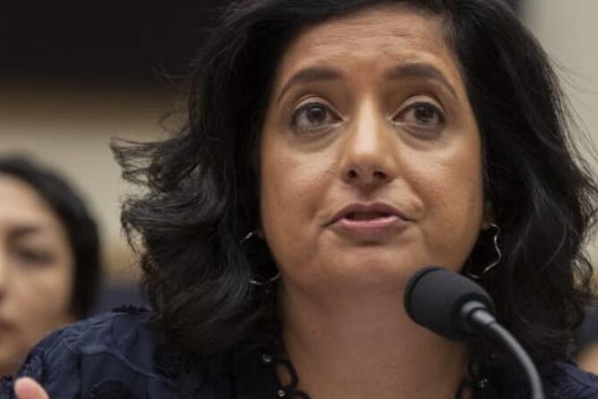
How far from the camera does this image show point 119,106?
12818 millimetres

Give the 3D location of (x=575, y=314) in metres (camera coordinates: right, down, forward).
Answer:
(0.41, 0.17, 5.60)

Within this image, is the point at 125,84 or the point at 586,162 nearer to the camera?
the point at 586,162

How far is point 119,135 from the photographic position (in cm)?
1239

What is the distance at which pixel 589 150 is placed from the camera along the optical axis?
590cm

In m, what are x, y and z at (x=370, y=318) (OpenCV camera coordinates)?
(0.10, 0.16, 5.17)

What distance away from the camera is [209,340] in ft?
17.1

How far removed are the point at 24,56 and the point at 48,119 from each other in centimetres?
23

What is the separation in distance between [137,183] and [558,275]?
63 centimetres

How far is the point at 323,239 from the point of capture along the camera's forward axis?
4.99 metres

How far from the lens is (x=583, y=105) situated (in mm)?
6764

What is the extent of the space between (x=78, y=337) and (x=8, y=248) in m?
3.31

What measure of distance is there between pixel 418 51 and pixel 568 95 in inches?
26.8

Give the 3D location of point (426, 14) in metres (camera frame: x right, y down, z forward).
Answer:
(0.18, -0.26, 5.32)

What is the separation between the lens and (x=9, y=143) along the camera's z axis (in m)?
12.7

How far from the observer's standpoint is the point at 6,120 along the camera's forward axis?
42.0ft

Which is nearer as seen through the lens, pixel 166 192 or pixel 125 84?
pixel 166 192

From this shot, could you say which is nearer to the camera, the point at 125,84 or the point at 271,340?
the point at 271,340

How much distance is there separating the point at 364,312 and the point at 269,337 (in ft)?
0.81

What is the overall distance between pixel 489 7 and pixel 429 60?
0.28 meters

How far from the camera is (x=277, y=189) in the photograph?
5.14 m
